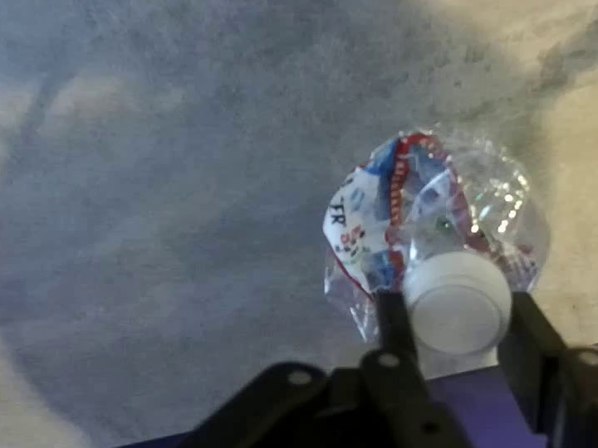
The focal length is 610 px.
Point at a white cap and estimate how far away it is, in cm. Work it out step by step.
Location: (456, 287)
Opposite edges: (447, 253), (472, 353)
Span in pixels = √((472 - 447)² + (353 - 253)²) = 103 px
Physical span ≈ 2.7 cm
Distance from the camera = focal length · physical span / span in pixels = 610 · 2.7 / 103 = 16.0 cm
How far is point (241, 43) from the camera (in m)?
0.215
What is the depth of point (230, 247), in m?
0.263
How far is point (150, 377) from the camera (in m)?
0.310
